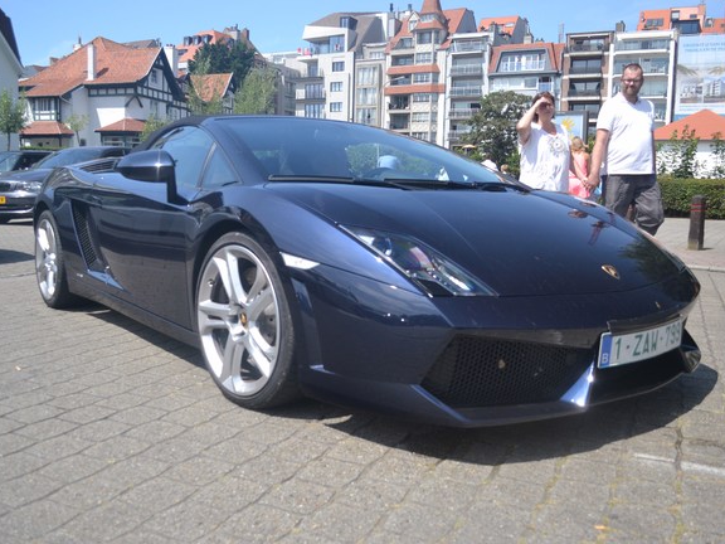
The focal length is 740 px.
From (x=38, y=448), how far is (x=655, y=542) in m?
2.11

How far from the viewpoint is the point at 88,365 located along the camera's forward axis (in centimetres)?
383

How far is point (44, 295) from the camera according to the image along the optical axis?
5.35 meters

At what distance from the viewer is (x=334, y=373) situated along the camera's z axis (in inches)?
105

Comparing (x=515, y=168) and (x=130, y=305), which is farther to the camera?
(x=515, y=168)

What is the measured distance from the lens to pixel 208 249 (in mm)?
3322

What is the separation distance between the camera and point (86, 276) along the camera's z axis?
15.0 ft

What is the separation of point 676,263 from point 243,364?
2.00 metres

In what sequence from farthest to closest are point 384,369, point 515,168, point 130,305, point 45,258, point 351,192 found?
point 515,168 > point 45,258 > point 130,305 > point 351,192 > point 384,369

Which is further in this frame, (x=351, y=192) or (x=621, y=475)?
(x=351, y=192)

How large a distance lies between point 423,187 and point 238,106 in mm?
58656

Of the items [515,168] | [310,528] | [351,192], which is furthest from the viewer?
[515,168]

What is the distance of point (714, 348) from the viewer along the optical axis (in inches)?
174

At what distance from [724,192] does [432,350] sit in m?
23.4

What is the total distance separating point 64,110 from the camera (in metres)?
64.9

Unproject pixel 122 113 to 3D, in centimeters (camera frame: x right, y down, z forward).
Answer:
(-2093, -1379, 6454)

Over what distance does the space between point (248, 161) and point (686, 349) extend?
6.89 ft

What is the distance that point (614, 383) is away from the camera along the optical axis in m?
2.69

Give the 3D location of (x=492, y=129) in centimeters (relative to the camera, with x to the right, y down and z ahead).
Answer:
(1260, -1381, 7096)

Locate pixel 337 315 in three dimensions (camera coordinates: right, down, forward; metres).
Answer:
(-0.09, 0.15, 2.61)

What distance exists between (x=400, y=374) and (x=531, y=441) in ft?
2.06

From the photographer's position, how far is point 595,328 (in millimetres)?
2567
